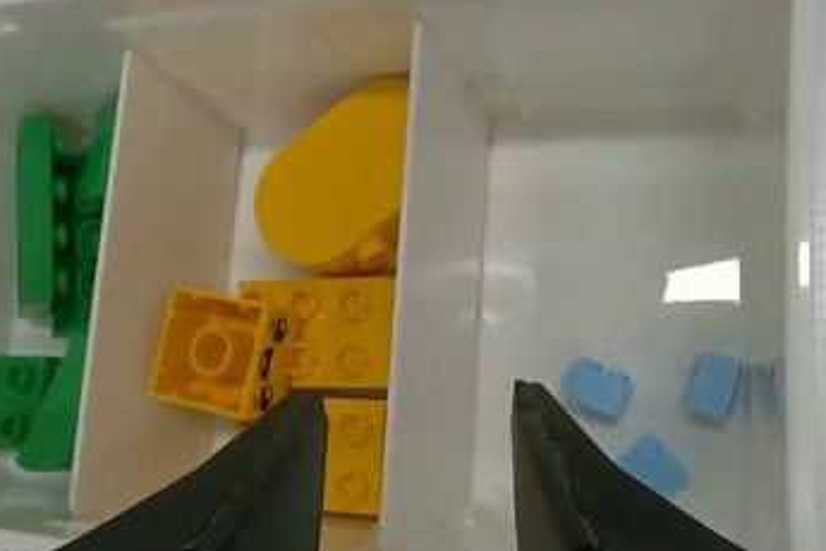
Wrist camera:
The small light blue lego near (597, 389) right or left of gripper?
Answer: Right
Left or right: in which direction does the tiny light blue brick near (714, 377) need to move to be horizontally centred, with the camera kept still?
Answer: Left
